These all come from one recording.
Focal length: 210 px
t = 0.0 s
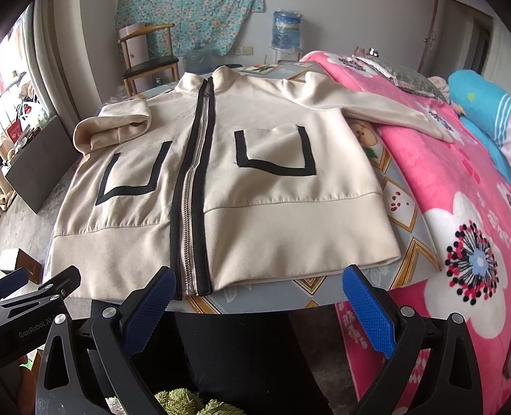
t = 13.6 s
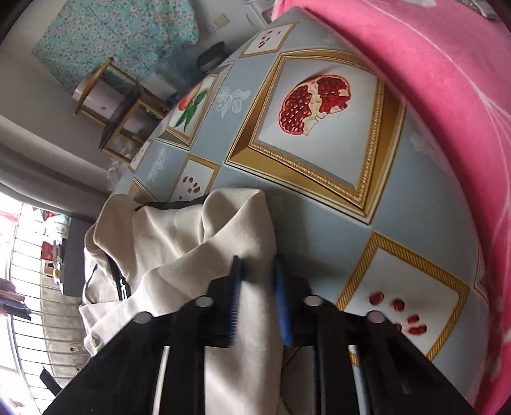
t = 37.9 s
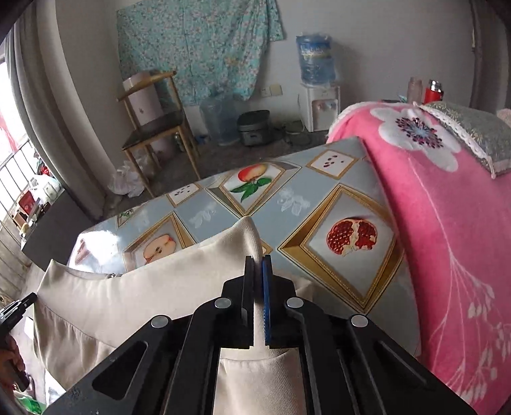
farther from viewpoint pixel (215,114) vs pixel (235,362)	pixel (215,114)
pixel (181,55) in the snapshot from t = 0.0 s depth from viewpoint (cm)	144.0
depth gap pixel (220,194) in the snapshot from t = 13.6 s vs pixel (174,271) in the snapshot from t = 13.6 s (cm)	2.2
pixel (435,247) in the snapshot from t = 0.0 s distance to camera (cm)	22.3
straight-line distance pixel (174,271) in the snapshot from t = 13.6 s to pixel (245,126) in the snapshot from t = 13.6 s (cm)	13.9
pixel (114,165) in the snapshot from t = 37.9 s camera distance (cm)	127.8
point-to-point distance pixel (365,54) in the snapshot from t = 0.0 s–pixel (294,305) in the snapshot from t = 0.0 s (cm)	132.9
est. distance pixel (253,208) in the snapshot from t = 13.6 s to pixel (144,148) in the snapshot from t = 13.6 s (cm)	31.5
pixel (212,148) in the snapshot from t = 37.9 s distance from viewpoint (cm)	156.3
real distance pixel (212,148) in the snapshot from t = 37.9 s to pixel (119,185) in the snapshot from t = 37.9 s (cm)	79.5
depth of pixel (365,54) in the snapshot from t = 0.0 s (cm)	82.4
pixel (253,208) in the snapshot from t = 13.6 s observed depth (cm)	12.8
